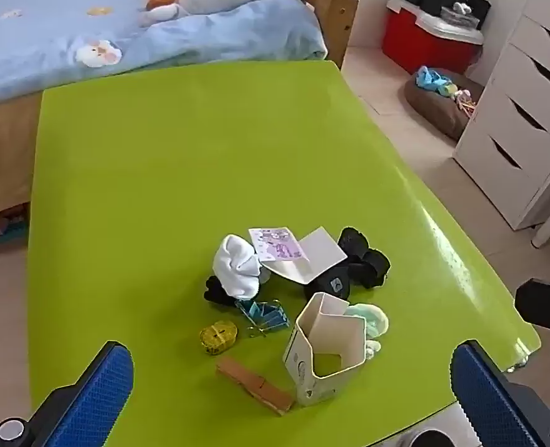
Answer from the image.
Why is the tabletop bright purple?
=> The tabletop isn't purple; it's green.
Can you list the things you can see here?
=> There's a table with a wooden clip, an open white carton, a white scrunched fabric item, a small yellow object, a blue clear item, some black items and a printed card, with a bed, a red container and white drawers around it.
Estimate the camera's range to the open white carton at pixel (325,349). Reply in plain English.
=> About 0.271 m from the camera.
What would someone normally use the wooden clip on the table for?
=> Hanging up laundry
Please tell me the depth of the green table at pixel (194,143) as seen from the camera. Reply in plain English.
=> That's 0.451 m.
